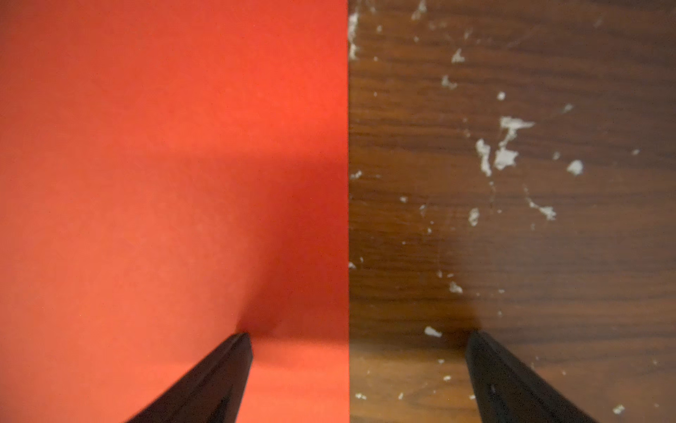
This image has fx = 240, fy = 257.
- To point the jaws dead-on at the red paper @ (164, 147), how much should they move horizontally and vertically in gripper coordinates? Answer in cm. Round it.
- The sideways and vertical offset from the gripper's axis to the red paper @ (164, 147) is 6 cm left and 7 cm up.
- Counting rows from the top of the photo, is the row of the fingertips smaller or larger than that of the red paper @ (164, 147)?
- The row number is larger for the fingertips.
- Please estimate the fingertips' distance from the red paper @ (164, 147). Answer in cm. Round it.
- The gap between the jaw tips and the red paper @ (164, 147) is about 10 cm.
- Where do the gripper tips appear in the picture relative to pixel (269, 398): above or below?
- The gripper tips appear above pixel (269, 398) in the picture.
